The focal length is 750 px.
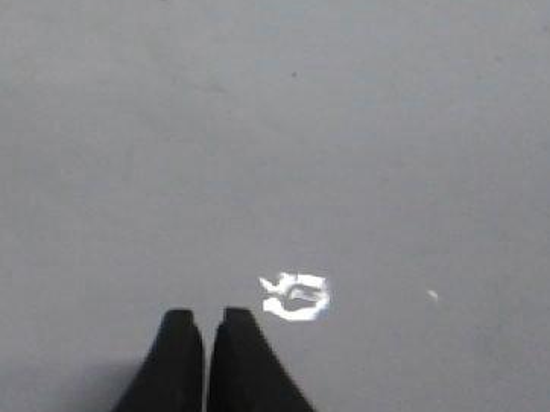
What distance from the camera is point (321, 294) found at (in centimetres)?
15.1

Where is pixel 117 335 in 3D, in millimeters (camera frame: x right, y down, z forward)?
(-31, 25, 148)

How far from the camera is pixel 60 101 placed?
0.147 metres

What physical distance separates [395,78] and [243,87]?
0.031 meters

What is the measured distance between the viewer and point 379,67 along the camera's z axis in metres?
0.152

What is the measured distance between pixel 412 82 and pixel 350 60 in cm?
1.3

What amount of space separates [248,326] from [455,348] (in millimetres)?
60

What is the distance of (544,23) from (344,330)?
7.3 cm

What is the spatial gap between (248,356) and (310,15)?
0.258 ft

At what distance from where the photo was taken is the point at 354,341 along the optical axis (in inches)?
5.97

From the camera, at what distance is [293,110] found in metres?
0.150

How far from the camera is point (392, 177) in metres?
0.152

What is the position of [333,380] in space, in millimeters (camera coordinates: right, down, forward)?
(11, 34, 151)

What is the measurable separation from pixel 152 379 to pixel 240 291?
0.197ft

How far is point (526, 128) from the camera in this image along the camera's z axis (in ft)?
0.505

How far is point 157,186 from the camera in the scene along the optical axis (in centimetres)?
14.8

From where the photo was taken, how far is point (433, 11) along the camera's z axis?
15.2 cm

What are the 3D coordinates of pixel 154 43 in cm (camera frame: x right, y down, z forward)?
(-2.4, -3.3, 14.8)
